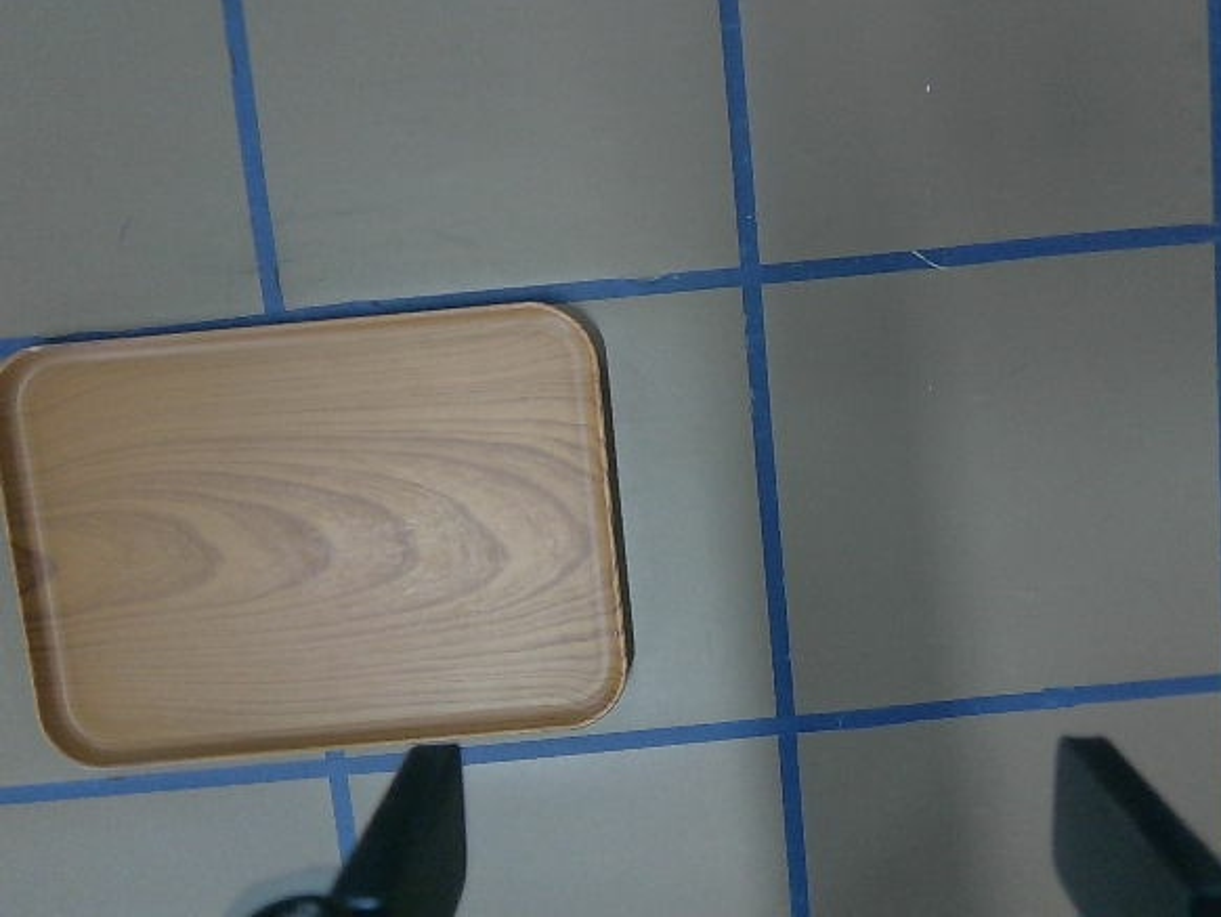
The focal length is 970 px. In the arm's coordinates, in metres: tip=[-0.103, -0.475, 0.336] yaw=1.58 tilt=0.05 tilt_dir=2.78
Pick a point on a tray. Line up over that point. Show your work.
Tray: pixel (305, 534)
Where the gripper would land: (694, 482)
Offset right in the picture ~ -0.204 m
Offset up in the picture ~ -0.024 m
Picture right, in the arm's axes = (cos(yaw), sin(yaw)) = (cos(1.58), sin(1.58)) = (-0.009, 1.000)
Picture up, in the arm's axes = (-sin(yaw), cos(yaw)) = (-1.000, -0.009)
Move = offset right * picture right + offset up * picture up = -0.204 * (-0.009, 1.000) + (-0.024) * (-1.000, -0.009) = (0.026, -0.204) m
Goal = tip + move = (-0.103, -0.475) + (0.026, -0.204) = (-0.077, -0.679) m
Distance to move = sqrt(0.026**2 + (-0.204)**2) = 0.206 m
Lined up before the move (within 0.02 m)? 0.206 >= 0.02, so no
